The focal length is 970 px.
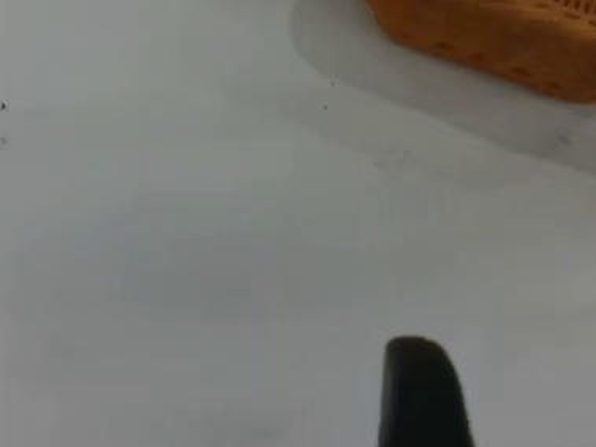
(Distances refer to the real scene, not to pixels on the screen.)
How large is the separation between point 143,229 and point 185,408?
9.2 cm

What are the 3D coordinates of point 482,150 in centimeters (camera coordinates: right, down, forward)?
(9.5, -3.8, 50.3)

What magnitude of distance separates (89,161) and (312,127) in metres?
0.116

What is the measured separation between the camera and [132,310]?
0.459m

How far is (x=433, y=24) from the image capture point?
0.484 m

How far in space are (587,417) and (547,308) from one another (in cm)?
5.3

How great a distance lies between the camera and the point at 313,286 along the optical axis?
18.48 inches

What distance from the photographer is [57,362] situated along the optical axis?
44.7cm

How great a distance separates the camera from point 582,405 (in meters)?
0.453

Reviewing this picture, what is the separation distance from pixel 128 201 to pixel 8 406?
113 mm

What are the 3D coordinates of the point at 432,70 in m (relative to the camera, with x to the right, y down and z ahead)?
(0.072, -0.083, 0.522)

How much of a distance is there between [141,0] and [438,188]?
194 mm

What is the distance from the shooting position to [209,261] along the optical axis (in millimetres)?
471

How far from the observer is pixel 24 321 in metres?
0.454

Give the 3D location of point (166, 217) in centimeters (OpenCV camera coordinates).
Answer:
(-6.5, -0.3, 48.0)

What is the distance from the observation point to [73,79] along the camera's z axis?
50.8 centimetres

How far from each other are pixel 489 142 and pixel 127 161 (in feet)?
0.614

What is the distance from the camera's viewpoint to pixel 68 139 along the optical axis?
0.494 meters
